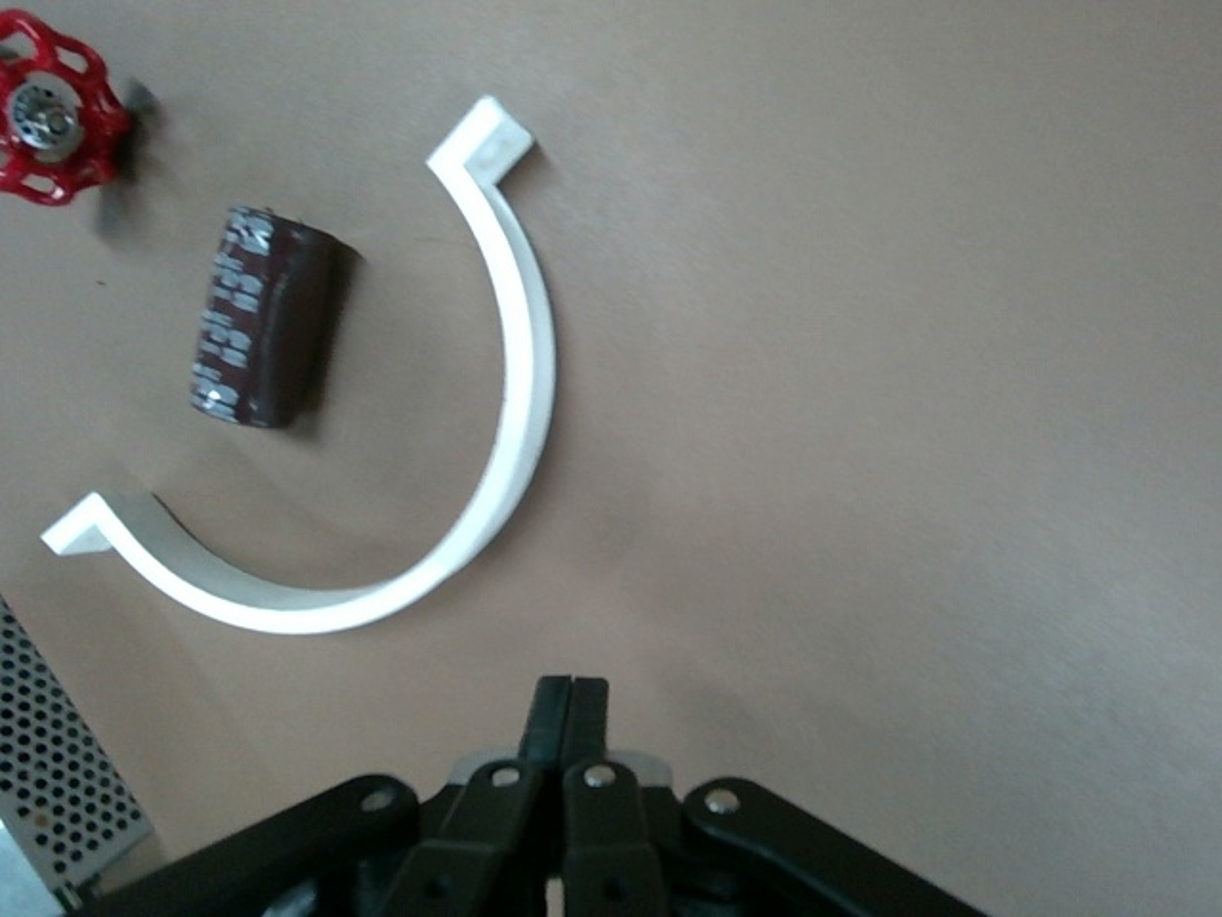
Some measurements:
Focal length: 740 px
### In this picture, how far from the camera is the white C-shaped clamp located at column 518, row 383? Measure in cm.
20.4 cm

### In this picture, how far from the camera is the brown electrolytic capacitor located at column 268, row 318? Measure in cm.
21.1 cm

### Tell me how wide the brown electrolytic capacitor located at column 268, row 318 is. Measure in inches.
1.4 in

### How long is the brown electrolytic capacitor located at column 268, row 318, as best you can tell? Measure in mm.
60 mm

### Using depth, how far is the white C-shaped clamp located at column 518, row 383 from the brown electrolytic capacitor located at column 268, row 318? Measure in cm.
7.6 cm

